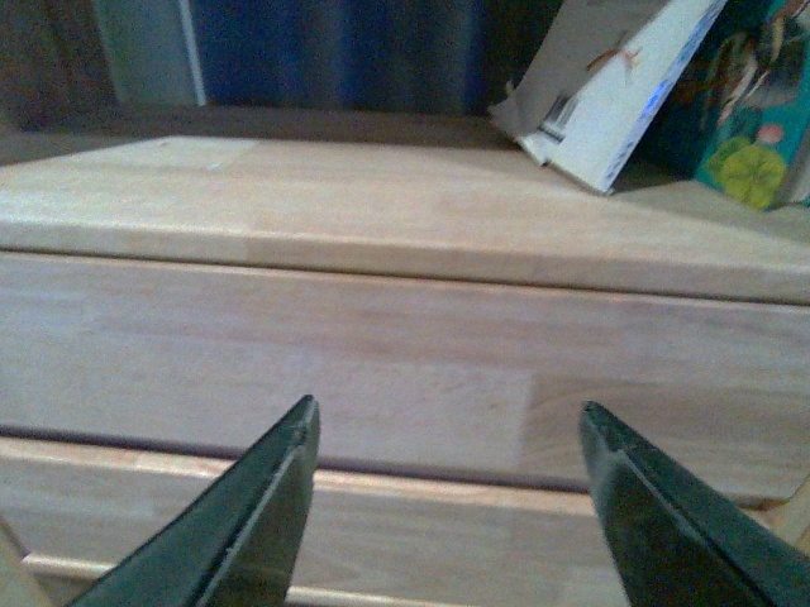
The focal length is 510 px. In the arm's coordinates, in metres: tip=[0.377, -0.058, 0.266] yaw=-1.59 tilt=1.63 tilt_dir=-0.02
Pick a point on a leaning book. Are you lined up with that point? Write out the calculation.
Leaning book: at (609, 95)
Going straight down, the gripper lands at: (437, 515)
Error right in the image ≈ 0.111 m
Error up in the image ≈ 0.244 m
Image right, in the arm's axes = (cos(yaw), sin(yaw)) = (cos(-1.59), sin(-1.59)) = (-0.019, -1.000)
Image up, in the arm's axes = (-sin(yaw), cos(yaw)) = (1.000, -0.019)
Move = error right * image right + error up * image up = 0.111 * (-0.019, -1.000) + 0.244 * (1.000, -0.019) = (0.242, -0.116) m
Goal = tip + move = (0.377, -0.058) + (0.242, -0.116) = (0.619, -0.174) m
Length of the move = sqrt(0.242^2 + (-0.116)^2) = 0.268 m
Lined up (within 0.02 m)? 0.268 >= 0.02, so no
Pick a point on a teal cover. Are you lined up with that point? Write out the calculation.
Teal cover: at (746, 114)
Going straight down, the gripper lands at: (437, 515)
Error right in the image ≈ 0.182 m
Error up in the image ≈ 0.220 m
Image right, in the arm's axes = (cos(yaw), sin(yaw)) = (cos(-1.59), sin(-1.59)) = (-0.019, -1.000)
Image up, in the arm's axes = (-sin(yaw), cos(yaw)) = (1.000, -0.019)
Move = error right * image right + error up * image up = 0.182 * (-0.019, -1.000) + 0.220 * (1.000, -0.019) = (0.217, -0.186) m
Goal = tip + move = (0.377, -0.058) + (0.217, -0.186) = (0.594, -0.244) m
Length of the move = sqrt(0.217^2 + (-0.186)^2) = 0.286 m
Lined up (within 0.02 m)? 0.286 >= 0.02, so no
